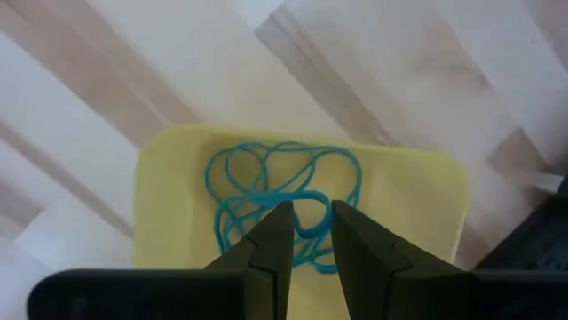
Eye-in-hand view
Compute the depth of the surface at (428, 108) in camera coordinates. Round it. 0.18 meters
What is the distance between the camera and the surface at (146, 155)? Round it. 0.16 meters
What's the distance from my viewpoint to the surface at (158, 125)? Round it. 0.16 meters
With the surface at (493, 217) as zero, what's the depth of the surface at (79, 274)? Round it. -0.16 meters
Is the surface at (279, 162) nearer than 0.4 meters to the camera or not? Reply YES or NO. YES
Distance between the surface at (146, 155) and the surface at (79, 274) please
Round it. 0.14 meters
